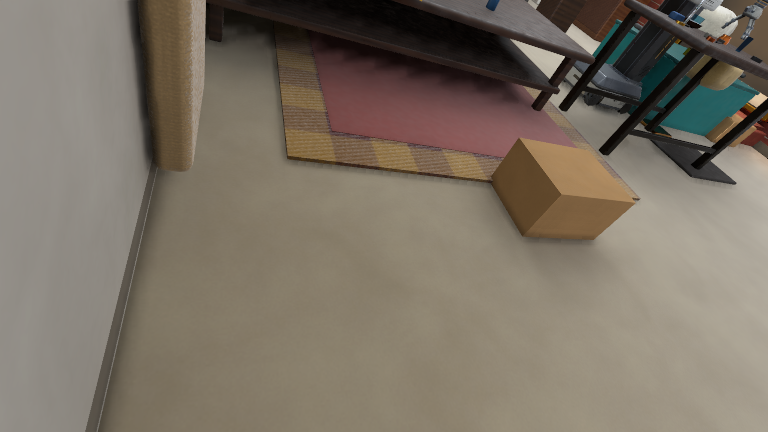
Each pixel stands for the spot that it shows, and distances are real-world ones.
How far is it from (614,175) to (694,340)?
114.4cm

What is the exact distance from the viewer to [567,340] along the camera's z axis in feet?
4.216

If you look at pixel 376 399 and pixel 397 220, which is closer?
pixel 376 399

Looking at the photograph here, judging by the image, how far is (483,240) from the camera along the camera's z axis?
1.498 metres

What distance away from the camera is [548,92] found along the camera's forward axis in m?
2.522

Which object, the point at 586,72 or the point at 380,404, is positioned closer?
the point at 380,404

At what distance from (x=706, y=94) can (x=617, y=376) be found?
3570 millimetres

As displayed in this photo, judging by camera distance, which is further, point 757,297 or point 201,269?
point 757,297

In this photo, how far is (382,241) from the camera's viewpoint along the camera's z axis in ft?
4.270

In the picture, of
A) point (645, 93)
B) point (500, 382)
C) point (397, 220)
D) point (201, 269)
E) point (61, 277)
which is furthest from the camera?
point (645, 93)

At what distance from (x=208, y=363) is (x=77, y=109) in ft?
1.941

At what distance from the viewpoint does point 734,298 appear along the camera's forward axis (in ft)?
6.146

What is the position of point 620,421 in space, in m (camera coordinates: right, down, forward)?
(0.720, 0.626, 1.133)

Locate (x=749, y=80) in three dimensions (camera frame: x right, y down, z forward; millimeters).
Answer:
(4323, -1603, 4404)

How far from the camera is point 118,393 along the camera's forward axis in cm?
75.8

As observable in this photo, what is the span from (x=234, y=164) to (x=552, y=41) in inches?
78.18

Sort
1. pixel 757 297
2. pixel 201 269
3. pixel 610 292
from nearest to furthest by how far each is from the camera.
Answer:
pixel 201 269 → pixel 610 292 → pixel 757 297

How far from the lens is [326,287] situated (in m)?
1.097

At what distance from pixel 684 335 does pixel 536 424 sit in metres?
0.957

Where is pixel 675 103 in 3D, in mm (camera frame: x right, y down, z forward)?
(2478, -957, 3166)

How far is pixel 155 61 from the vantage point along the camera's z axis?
0.819 m

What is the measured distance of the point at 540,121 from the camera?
2538mm

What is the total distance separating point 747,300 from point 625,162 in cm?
110.7
